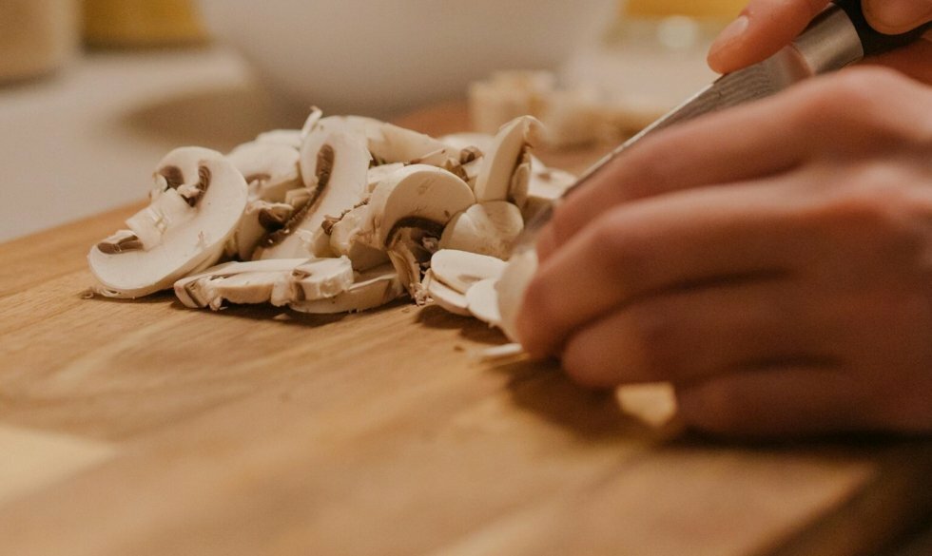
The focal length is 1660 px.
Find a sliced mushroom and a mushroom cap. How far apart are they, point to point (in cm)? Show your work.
Sliced mushroom: pixel (266, 281), depth ≈ 38.9 cm
Mushroom cap: pixel (177, 226), depth ≈ 41.3 cm
Gap in the image plane ≈ 2.9 cm
Depth gap = 41.3 − 38.9 = 2.4 cm
Distance = √(gap in the image plane² + depth gap²) = √(2.9² + 2.4²) = 3.8 cm
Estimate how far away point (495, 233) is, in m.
0.403
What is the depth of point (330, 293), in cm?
38.4
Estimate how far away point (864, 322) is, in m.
0.310
